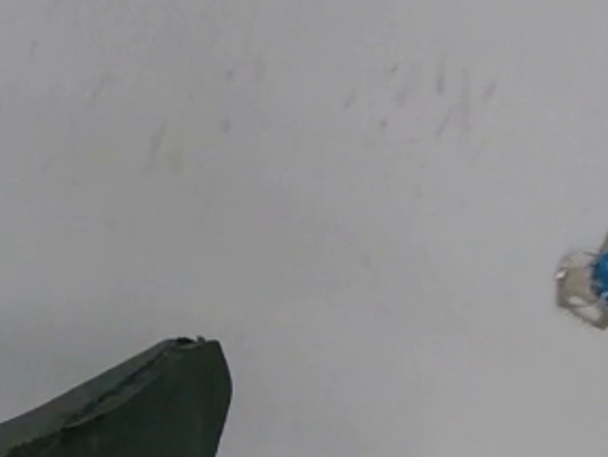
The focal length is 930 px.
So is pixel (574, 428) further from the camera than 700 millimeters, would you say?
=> Nope.
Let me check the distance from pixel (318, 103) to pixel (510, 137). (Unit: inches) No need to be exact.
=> 3 inches.
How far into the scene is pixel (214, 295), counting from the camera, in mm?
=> 352 millimeters.
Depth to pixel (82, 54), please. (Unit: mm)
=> 384 millimeters.
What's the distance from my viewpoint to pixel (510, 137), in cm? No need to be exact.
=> 38 centimeters.
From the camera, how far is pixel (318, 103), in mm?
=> 380 millimeters.
